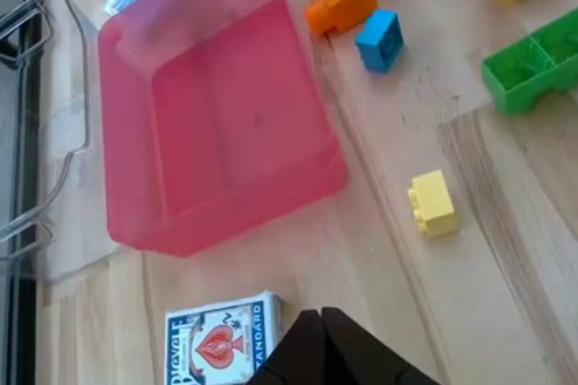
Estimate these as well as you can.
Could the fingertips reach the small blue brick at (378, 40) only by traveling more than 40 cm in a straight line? no
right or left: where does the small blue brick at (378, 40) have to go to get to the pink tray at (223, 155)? left
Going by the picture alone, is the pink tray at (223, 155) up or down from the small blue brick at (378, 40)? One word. down
